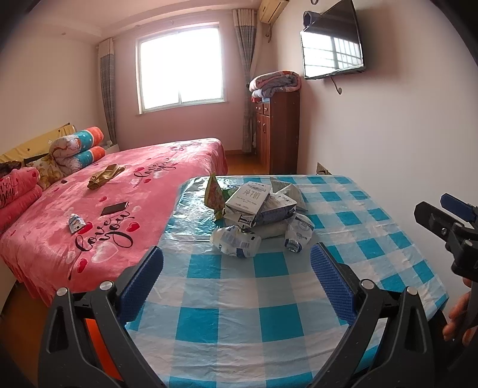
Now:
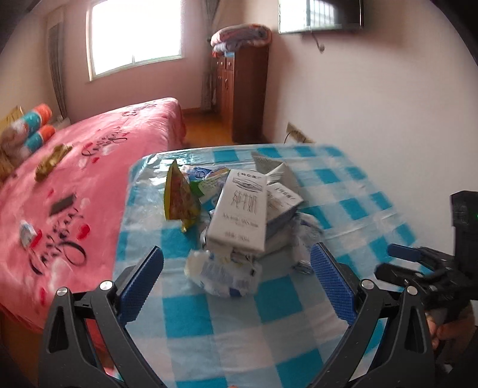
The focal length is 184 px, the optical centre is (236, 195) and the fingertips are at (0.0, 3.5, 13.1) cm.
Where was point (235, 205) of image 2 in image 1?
[245, 194]
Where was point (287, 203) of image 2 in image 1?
[285, 203]
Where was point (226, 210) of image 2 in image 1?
[239, 195]
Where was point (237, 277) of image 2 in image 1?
[243, 241]
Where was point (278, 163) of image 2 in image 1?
[288, 184]
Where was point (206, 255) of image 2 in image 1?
[225, 229]
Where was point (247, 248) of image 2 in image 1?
[246, 212]
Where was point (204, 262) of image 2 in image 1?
[224, 232]
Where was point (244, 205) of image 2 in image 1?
[251, 195]
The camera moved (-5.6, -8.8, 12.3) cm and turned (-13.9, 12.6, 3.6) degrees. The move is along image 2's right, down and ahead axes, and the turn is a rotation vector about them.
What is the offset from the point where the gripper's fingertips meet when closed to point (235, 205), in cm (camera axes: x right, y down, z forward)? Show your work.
Match in image 1: (245, 194)
Lens distortion: small
With the camera's turn undone = (245, 194) rotated by (13.9, -12.6, -3.6) degrees = (202, 149)
Shift in y = 149 - 205 = -56 px
Pixels from centre = 149 - 195 = -46 px
Depth = (focal length * move down - pixels from centre * move ahead) / shift = (184 * (-8.8) - (-46) * 12.3) / (-56) = (-1619.2 - (-565.8)) / (-56) = -1053.4 / (-56) = 18.8 cm
Right of the camera = (x - centre x) * depth / focal length = (235 - 236) * 18.8 / 184 = -0.1 cm
Down from the camera = (y - centre y) * depth / focal length = (205 - 195) * 18.8 / 184 = 1.0 cm
Offset = (right, down, depth) - fingertips = (-0.1, 1.0, 18.8) - (0.0, 3.5, 13.1) = (-0.1, -2.5, 5.7) cm
Is that point where the fingertips would close? no
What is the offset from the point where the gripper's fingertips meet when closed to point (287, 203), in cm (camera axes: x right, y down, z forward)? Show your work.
Match in image 1: (285, 203)
Lens distortion: small
With the camera's turn undone = (285, 203) rotated by (13.9, -12.6, -3.6) degrees = (243, 156)
Shift in y = 156 - 203 = -47 px
Pixels from centre = 156 - 195 = -39 px
Depth = (focal length * move down - pixels from centre * move ahead) / shift = (184 * (-8.8) - (-39) * 12.3) / (-47) = (-1619.2 - (-479.7)) / (-47) = -1139.5 / (-47) = 24.2 cm
Right of the camera: about 7.0 cm
Down from the camera: about 1.1 cm
Offset = (right, down, depth) - fingertips = (7.0, 1.1, 24.2) - (0.0, 3.5, 13.1) = (7.0, -2.4, 11.1) cm
Is that point where the fingertips would close? no
